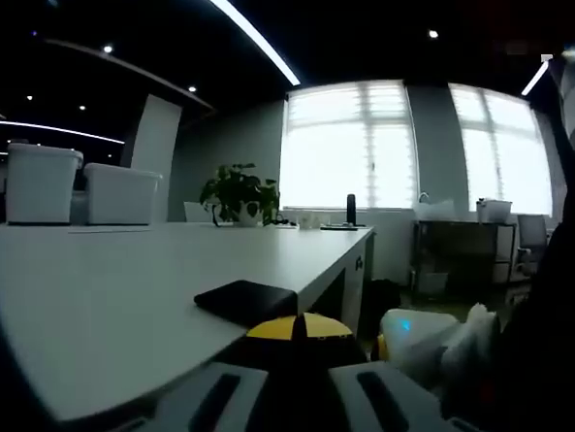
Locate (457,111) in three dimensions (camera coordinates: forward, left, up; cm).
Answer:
(170.0, -217.9, 138.0)

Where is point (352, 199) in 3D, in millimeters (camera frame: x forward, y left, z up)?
(1359, -446, 114)

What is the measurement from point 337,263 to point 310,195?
7.787 feet

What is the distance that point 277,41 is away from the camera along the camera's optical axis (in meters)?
1.908

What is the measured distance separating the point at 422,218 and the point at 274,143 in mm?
2182

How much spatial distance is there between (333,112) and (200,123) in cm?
279.4

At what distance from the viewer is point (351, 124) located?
239.5 cm

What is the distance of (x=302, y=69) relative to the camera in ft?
8.283

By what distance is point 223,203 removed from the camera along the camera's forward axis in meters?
0.977

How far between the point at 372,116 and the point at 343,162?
2.517 feet

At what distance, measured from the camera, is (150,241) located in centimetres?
35.2

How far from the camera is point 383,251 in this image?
6.827 feet

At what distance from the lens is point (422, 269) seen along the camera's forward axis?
1.554 meters

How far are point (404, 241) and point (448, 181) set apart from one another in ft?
2.998

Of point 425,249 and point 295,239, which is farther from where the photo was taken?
point 425,249

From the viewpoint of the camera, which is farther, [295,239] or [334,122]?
[334,122]

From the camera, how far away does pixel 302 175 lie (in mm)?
2670

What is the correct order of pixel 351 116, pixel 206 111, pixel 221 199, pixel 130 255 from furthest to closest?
pixel 206 111 → pixel 351 116 → pixel 221 199 → pixel 130 255

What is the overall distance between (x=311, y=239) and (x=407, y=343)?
449 mm

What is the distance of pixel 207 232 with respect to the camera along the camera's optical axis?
2.110 ft

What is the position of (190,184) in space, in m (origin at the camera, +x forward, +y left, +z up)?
(3.703, 1.922, 0.608)

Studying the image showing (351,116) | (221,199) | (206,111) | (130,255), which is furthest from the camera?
(206,111)

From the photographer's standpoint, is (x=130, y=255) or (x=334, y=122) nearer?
(x=130, y=255)
